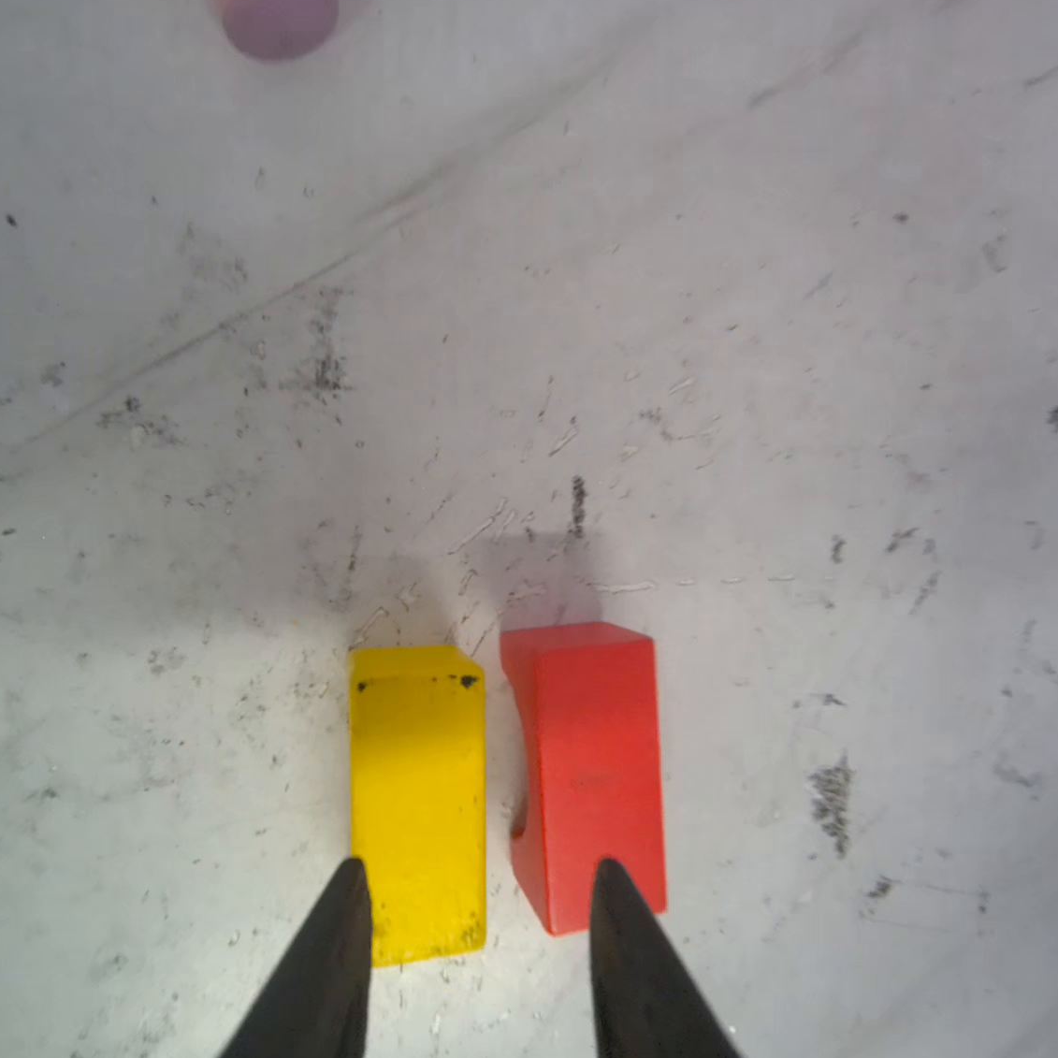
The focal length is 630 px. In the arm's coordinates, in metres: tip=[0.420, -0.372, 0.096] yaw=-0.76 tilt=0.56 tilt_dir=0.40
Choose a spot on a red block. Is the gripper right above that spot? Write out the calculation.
Red block: at (581, 670)
Going straight down, the gripper lands at: (433, 806)
Gap right in the picture ≈ 0.032 m
Gap up in the picture ≈ 0.026 m
Picture right, in the arm's axes = (cos(yaw), sin(yaw)) = (cos(-0.76), sin(-0.76)) = (0.725, -0.689)
Picture up, in the arm's axes = (-sin(yaw), cos(yaw)) = (0.689, 0.725)
Move = gap right × picture right + gap up × picture up = 0.032 × (0.725, -0.689) + 0.026 × (0.689, 0.725) = (0.041, -0.003) m
Goal = tip + move = (0.420, -0.372) + (0.041, -0.003) = (0.461, -0.375) m
Distance to move = √(0.041² + (-0.003)²) = 0.041 m
Lined up (within 0.02 m)? 0.041 ≥ 0.02, so no
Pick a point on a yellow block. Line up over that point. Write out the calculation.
Yellow block: at (419, 689)
Going straight down, the gripper lands at: (433, 806)
Gap right in the picture ≈ -0.004 m
Gap up in the picture ≈ 0.023 m
Picture right, in the arm's axes = (cos(yaw), sin(yaw)) = (cos(-0.76), sin(-0.76)) = (0.725, -0.689)
Picture up, in the arm's axes = (-sin(yaw), cos(yaw)) = (0.689, 0.725)
Move = gap right × picture right + gap up × picture up = -0.004 × (0.725, -0.689) + 0.023 × (0.689, 0.725) = (0.013, 0.019) m
Goal = tip + move = (0.420, -0.372) + (0.013, 0.019) = (0.433, -0.353) m
Distance to move = √(0.013² + 0.019²) = 0.023 m
Lined up before the move (within 0.02 m)? 0.023 ≥ 0.02, so no
